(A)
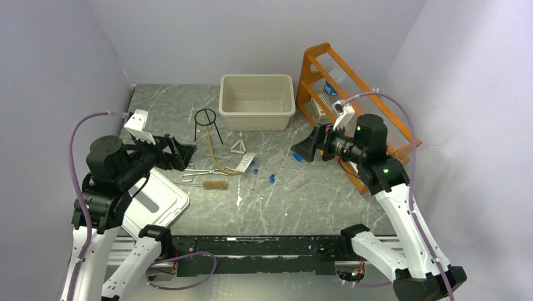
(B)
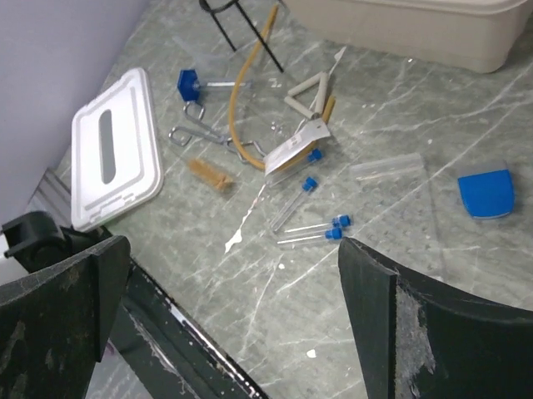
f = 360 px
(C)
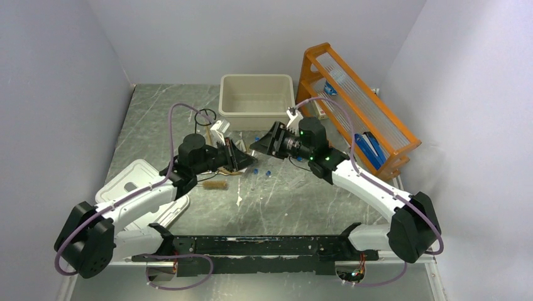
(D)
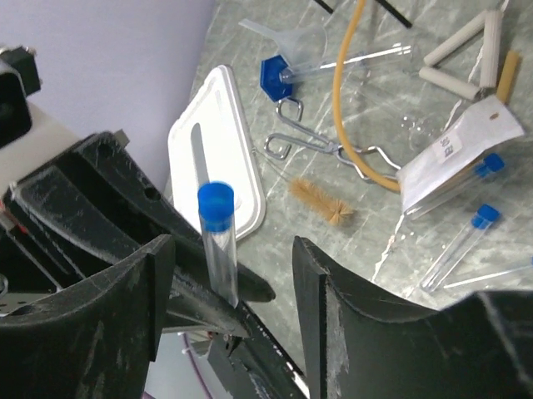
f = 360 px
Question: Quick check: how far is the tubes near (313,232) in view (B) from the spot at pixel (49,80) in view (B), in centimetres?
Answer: 62.6 cm

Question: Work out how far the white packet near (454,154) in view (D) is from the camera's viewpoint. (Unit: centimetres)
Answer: 27.1 cm

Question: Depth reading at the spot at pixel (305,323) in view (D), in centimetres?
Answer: 11.4 cm

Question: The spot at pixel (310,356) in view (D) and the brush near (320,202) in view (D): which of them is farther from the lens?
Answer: the brush near (320,202) in view (D)

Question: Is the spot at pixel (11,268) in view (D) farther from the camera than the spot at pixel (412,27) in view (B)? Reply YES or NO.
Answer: NO

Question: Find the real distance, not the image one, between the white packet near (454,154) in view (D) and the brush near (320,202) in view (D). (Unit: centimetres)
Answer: 14.5 cm

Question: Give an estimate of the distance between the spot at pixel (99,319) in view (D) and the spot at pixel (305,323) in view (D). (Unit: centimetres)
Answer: 6.4 cm

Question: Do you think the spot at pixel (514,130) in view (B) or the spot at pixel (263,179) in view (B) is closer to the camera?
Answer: the spot at pixel (514,130) in view (B)

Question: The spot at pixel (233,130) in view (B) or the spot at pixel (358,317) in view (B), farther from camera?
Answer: the spot at pixel (233,130) in view (B)

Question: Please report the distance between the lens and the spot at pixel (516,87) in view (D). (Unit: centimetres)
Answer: 27.1 cm

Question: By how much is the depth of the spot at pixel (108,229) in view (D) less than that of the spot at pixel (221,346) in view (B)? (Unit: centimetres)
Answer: 30.3 cm

